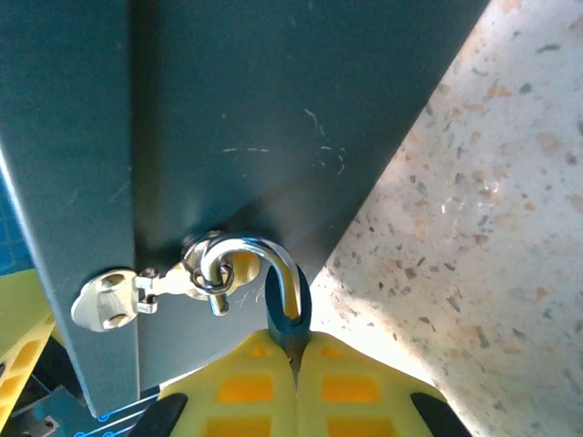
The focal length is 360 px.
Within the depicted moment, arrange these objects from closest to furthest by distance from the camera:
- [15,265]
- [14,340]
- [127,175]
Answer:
[127,175]
[14,340]
[15,265]

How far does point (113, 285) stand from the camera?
7.1 cm

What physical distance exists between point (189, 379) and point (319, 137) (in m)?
0.054

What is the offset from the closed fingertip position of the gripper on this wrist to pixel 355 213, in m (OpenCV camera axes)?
(0.016, -0.037, 0.007)

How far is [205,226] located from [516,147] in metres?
0.061

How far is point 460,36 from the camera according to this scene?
0.215 feet

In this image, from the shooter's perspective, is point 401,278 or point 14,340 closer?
point 401,278

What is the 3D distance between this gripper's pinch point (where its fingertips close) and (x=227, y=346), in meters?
0.046

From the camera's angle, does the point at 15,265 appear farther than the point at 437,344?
Yes

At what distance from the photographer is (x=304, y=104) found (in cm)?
6.2

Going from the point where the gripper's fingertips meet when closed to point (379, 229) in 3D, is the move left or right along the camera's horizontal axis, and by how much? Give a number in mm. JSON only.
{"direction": "right", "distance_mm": 22}

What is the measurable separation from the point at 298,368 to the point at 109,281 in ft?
0.146

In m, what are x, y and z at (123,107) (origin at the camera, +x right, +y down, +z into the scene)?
(-0.023, -0.016, 0.048)

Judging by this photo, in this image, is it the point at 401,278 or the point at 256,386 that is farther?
the point at 401,278

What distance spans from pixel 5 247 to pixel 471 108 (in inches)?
27.15

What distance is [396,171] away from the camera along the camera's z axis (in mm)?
86

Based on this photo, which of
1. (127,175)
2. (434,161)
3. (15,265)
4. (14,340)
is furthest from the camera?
(15,265)

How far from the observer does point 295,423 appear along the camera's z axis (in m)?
0.056

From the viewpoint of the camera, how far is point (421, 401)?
6.1 cm

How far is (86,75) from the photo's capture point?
43 mm

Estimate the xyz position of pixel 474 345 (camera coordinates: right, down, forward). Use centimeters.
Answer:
(3.9, 2.7, 7.6)

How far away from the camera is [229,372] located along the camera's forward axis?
72 millimetres

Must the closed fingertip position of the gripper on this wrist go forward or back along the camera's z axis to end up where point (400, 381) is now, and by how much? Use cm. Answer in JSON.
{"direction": "back", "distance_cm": 2.6}

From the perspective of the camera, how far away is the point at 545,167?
59 mm

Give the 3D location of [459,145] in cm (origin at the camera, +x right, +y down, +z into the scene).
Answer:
(3.4, -1.5, 7.1)

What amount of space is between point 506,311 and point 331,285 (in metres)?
0.057
